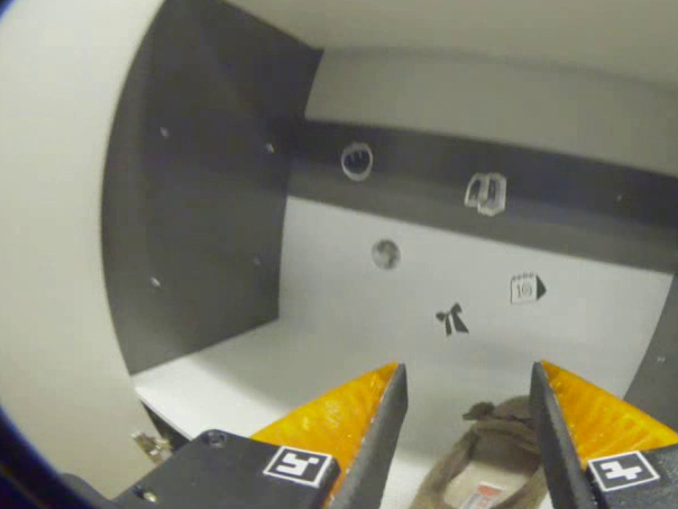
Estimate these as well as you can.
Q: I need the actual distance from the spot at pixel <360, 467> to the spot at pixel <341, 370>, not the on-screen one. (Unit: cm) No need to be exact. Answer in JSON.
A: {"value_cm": 35}
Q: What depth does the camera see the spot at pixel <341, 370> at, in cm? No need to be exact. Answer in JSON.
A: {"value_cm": 42}
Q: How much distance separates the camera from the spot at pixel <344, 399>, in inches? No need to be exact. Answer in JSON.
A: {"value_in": 5}
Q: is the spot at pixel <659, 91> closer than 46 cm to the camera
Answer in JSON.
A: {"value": true}
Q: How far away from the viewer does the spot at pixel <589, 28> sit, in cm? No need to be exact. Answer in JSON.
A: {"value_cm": 17}
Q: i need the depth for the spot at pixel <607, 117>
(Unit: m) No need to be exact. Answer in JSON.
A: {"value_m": 0.27}
